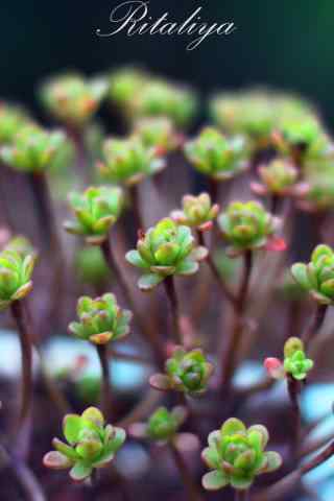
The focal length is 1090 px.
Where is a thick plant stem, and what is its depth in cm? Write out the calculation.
Location: (236, 325)
Edges: (224, 387), (251, 251)
Size in pixels = sqrt((251 - 224)^2 + (387 - 251)^2) = 139 px
True size ≈ 4.3 cm
Depth = focal length * true size / size in pixels = 1090 * 4.3 / 139 = 33.7 cm
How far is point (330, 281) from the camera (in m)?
0.285
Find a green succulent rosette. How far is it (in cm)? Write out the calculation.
Location: (85, 445)
Edges: (50, 468), (114, 426)
Size in pixels = sqrt((114 - 50)^2 + (468 - 426)^2) = 77 px
True size ≈ 2.0 cm
Depth = focal length * true size / size in pixels = 1090 * 2.0 / 77 = 28.3 cm
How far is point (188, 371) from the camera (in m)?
0.285
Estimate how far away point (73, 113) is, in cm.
39.5
